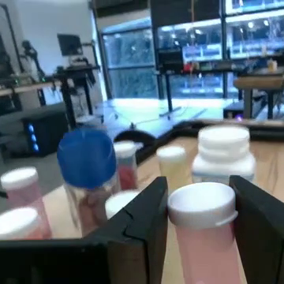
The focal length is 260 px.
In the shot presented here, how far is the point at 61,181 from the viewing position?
2492mm

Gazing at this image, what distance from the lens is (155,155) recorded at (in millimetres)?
526

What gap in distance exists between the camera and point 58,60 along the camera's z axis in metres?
4.036

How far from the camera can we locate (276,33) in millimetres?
3244

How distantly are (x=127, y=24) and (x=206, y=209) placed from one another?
190.33 inches

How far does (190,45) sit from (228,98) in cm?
98.9

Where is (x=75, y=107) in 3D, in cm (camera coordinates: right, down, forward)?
(-99.3, -52.0, 402.1)

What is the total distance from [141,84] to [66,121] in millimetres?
1827

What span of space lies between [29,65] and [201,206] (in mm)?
3916

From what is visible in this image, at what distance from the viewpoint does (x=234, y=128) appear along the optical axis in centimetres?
19.9

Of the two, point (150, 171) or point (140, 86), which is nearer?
point (150, 171)

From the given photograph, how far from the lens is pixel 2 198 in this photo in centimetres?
229.8

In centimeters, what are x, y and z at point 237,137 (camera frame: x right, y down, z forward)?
(7.1, -0.3, 18.1)

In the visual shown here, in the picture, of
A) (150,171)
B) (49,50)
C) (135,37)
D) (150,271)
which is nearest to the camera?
(150,271)

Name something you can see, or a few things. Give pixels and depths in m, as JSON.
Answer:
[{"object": "larger white bottle", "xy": [224, 155], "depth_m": 0.182}, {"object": "pink bottle", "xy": [203, 233], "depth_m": 0.090}]

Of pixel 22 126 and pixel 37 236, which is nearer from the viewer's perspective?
pixel 37 236

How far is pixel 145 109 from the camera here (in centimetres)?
427.8

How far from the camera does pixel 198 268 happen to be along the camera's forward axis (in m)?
0.097
